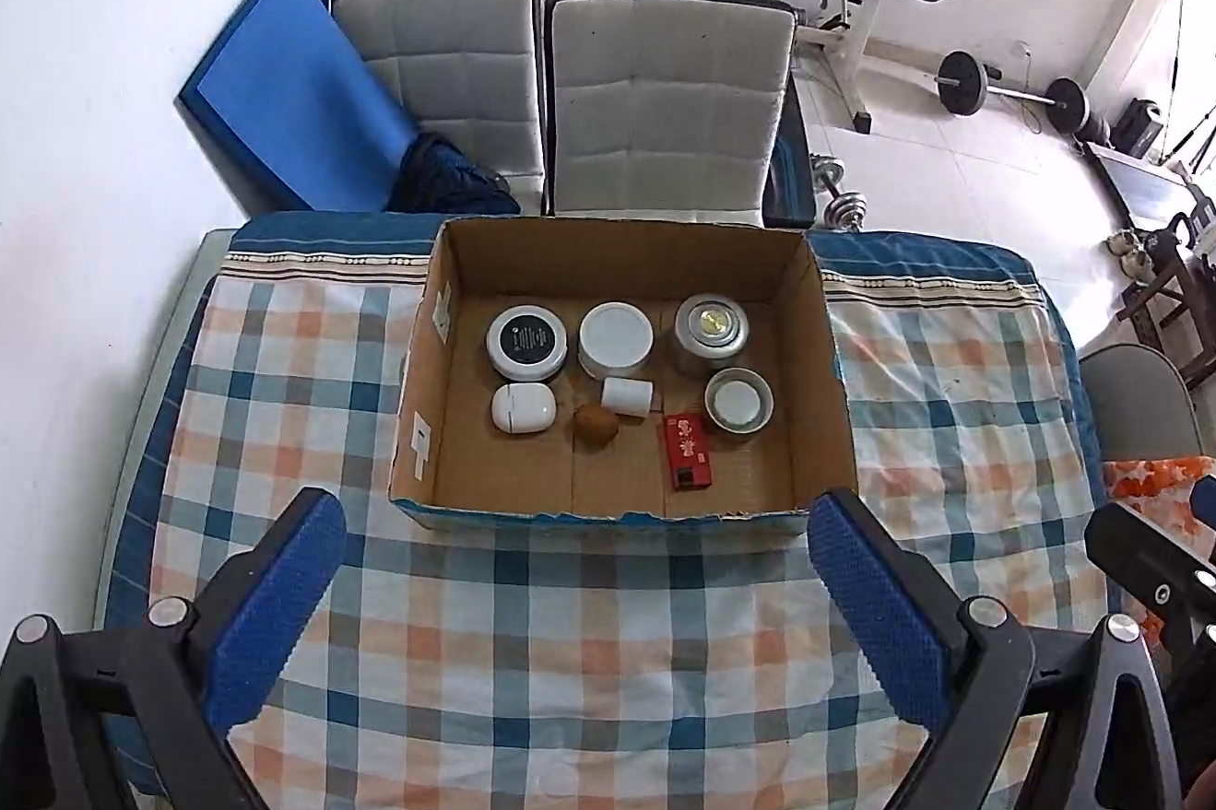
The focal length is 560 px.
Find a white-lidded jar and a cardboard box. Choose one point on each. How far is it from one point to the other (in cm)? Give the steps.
White-lidded jar: at (618, 337), depth ≈ 50.9 cm
Cardboard box: at (459, 471), depth ≈ 47.8 cm
Offset across the image ≈ 18.3 cm
Depth offset = 50.9 - 47.8 = 3.1 cm
Straight-line distance = sqrt(offset across the image^2 + depth offset^2) = sqrt(18.3^2 + 3.1^2) = 18.6 cm
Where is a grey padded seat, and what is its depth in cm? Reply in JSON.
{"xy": [664, 80], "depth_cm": 83.8}
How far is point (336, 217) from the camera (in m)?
0.631
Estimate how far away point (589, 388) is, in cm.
52.2
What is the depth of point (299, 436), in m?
0.492
